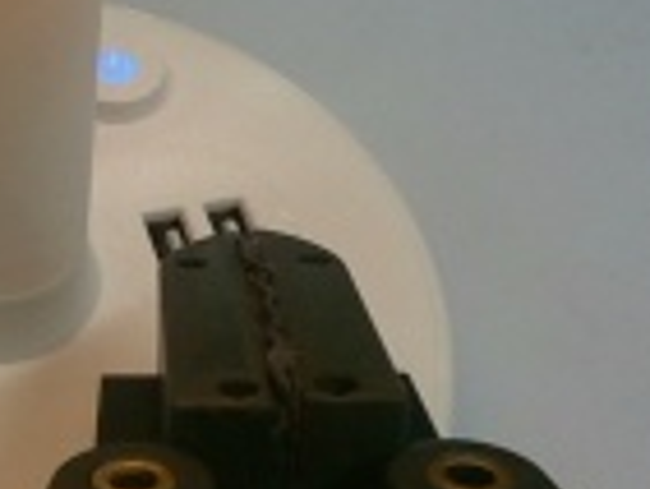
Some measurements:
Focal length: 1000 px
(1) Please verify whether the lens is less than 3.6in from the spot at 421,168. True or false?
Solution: False.
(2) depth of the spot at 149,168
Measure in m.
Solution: 0.137m.
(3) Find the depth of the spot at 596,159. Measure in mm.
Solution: 202mm.
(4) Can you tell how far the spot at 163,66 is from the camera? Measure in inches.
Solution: 5.8in.
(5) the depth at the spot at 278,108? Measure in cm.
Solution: 15.0cm.
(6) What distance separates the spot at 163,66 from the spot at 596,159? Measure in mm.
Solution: 93mm.
